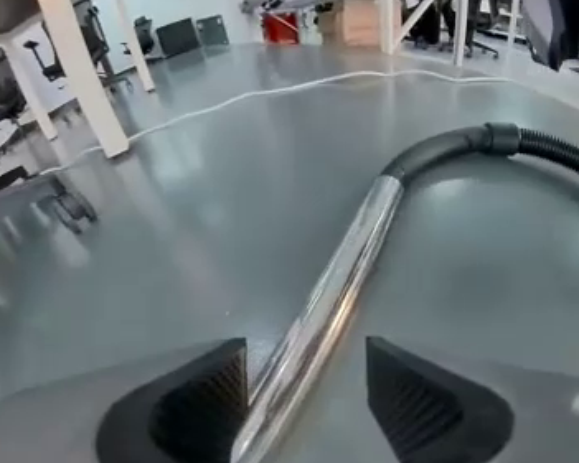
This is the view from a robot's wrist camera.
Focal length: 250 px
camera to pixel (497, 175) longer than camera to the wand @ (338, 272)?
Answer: Yes
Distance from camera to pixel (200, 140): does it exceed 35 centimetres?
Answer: Yes
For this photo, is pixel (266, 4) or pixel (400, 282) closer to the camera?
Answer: Pixel (400, 282)
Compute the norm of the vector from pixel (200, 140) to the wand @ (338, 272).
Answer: 41.4 centimetres
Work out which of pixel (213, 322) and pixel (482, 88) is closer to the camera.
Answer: Pixel (213, 322)
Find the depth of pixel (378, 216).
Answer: 23.6 centimetres
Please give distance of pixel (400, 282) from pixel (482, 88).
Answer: 64.9 centimetres
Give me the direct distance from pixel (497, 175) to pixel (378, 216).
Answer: 19.3 centimetres
